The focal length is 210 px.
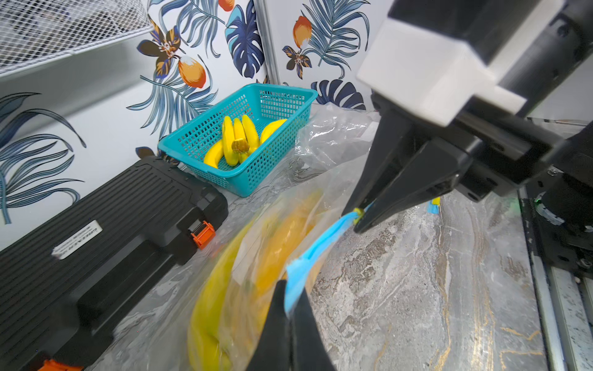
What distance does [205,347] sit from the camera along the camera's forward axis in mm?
251

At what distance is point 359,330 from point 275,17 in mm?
836

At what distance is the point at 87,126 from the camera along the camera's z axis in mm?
418

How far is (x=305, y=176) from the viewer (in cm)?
49.1

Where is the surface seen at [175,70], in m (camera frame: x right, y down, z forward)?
(-0.310, -0.259, 0.552)

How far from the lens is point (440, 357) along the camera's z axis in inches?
9.61

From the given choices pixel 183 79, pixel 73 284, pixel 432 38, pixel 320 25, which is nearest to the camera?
pixel 432 38

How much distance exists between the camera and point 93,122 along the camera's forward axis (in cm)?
42.4

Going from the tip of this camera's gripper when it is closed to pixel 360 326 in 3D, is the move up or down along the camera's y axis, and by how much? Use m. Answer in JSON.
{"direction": "down", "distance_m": 0.137}

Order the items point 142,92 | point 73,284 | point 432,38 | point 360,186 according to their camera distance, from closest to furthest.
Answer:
point 432,38 < point 360,186 < point 73,284 < point 142,92

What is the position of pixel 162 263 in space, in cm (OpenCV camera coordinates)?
(-20.6, 13.2, 33.0)

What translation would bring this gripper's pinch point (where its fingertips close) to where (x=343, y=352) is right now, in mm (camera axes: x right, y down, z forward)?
(63, 157, 164)

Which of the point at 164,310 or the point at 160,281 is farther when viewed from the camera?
the point at 160,281

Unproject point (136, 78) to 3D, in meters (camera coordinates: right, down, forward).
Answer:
(-0.358, -0.208, 0.477)

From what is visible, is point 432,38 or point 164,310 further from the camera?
point 164,310

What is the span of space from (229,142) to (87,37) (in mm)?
302

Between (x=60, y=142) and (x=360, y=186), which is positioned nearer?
(x=360, y=186)

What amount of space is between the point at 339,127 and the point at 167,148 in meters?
0.39

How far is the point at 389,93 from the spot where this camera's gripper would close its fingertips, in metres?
0.09

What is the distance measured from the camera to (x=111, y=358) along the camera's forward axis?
0.29 meters

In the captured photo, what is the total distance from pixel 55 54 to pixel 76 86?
0.510 feet

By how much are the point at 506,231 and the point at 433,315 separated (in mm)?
194

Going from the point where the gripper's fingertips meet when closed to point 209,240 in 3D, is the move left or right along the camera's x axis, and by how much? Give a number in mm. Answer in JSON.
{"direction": "left", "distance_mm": 155}

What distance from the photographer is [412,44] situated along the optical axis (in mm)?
61

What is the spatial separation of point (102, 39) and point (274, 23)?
0.57 meters

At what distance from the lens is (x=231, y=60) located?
70.2 centimetres

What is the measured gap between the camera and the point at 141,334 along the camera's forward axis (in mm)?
305
